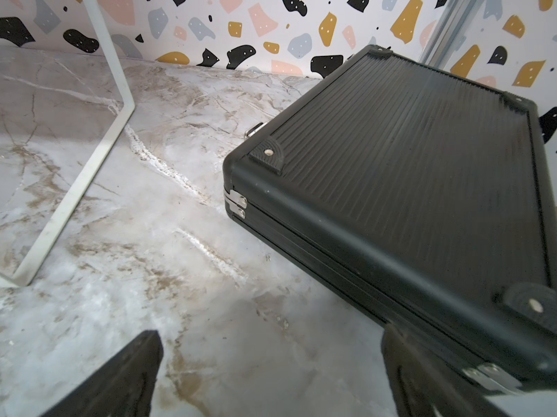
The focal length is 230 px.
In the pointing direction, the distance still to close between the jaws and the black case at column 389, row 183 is 8.1cm.
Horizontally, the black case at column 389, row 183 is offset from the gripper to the right.
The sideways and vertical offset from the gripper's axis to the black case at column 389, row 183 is 7.5cm to the right and 3.3cm up.
